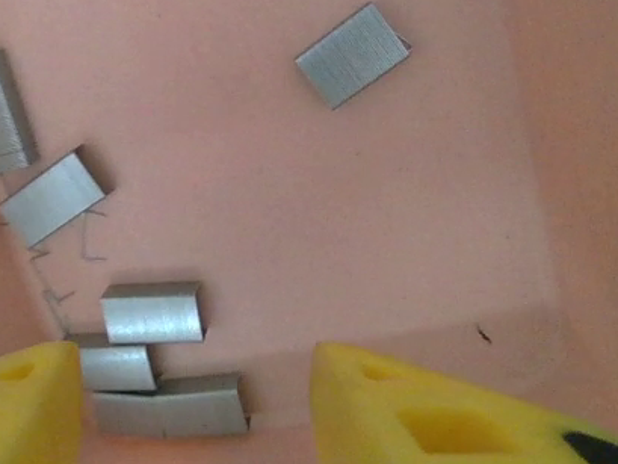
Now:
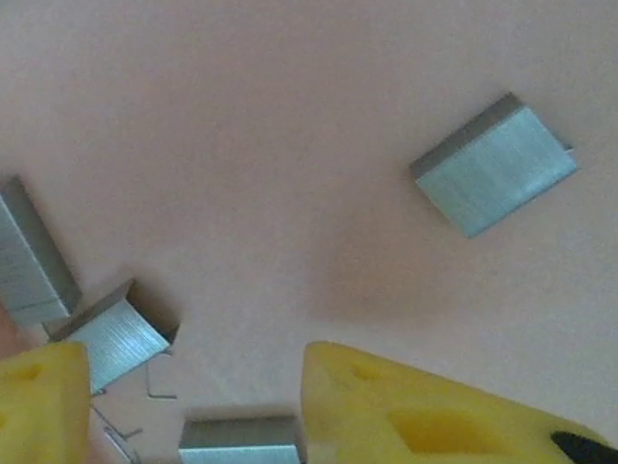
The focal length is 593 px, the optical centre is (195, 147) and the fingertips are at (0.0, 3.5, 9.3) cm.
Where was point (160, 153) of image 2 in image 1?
[114, 35]
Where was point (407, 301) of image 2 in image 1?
[291, 171]
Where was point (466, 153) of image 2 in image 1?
[332, 41]
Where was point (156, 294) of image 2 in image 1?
[98, 157]
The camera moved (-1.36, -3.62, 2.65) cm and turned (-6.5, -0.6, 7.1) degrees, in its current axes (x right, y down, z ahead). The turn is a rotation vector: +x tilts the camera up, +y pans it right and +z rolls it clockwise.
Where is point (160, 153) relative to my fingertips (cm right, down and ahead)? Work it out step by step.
Match in image 1: (114, 35)
Lens distortion: small
Without the rotation = (114, 35) rotated by (6.5, 0.6, -7.1) degrees = (100, -25)
Shift in y = -25 - 153 = -178 px
Pixels from centre = -25 - 147 = -172 px
Depth = (focal length * move down - pixels from centre * move ahead) / shift = (593 * (-3.62) - (-172) * 2.65) / (-178) = (-2146.66 - (-455.8)) / (-178) = -1690.86 / (-178) = 9.5 cm
Right of the camera = (x - centre x) * depth / focal length = (160 - 195) * 9.5 / 593 = -0.6 cm
Down from the camera = (y - centre y) * depth / focal length = (153 - 147) * 9.5 / 593 = 0.1 cm
Offset = (right, down, depth) - fingertips = (-0.6, 0.1, 9.5) - (0.0, 3.5, 9.3) = (-0.6, -3.4, 0.2) cm
Between the fingers? no
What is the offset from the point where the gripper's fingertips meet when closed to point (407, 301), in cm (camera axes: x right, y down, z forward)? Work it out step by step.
Match in image 1: (291, 171)
Lens distortion: small
Without the rotation = (291, 171) rotated by (6.5, 0.6, -7.1) degrees = (296, 91)
Shift in y = 91 - 301 = -210 px
Pixels from centre = 91 - 147 = -56 px
Depth = (focal length * move down - pixels from centre * move ahead) / shift = (593 * (-3.62) - (-56) * 2.65) / (-210) = (-2146.66 - (-148.4)) / (-210) = -1998.26 / (-210) = 9.5 cm
Right of the camera = (x - centre x) * depth / focal length = (407 - 195) * 9.5 / 593 = 3.4 cm
Down from the camera = (y - centre y) * depth / focal length = (301 - 147) * 9.5 / 593 = 2.5 cm
Offset = (right, down, depth) - fingertips = (3.4, 2.5, 9.5) - (0.0, 3.5, 9.3) = (3.4, -1.0, 0.2) cm
Between the fingers? maybe
